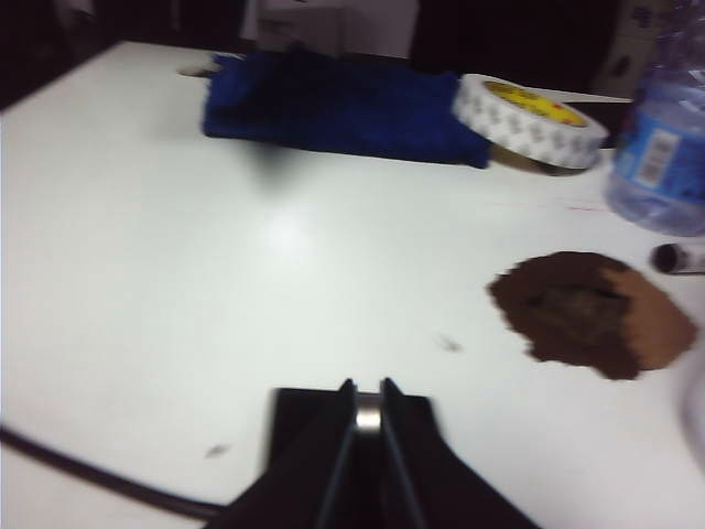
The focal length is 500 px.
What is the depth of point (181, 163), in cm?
29.7
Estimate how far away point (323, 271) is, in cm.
23.0
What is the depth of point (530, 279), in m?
0.252
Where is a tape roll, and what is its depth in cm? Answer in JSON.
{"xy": [529, 120], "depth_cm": 33.3}
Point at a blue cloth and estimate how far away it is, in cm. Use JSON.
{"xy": [332, 105], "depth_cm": 37.2}
